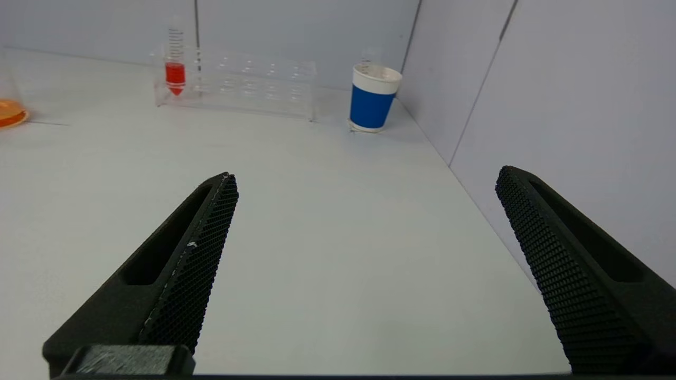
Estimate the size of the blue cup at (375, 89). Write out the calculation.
Physical size ≈ 10.9 cm
Opposite edges: (372, 132), (378, 65)
Size in pixels = sqrt((378 - 372)^2 + (132 - 65)^2) = 67 px
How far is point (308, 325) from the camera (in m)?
0.26
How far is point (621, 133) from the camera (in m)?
0.26
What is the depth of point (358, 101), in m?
0.54
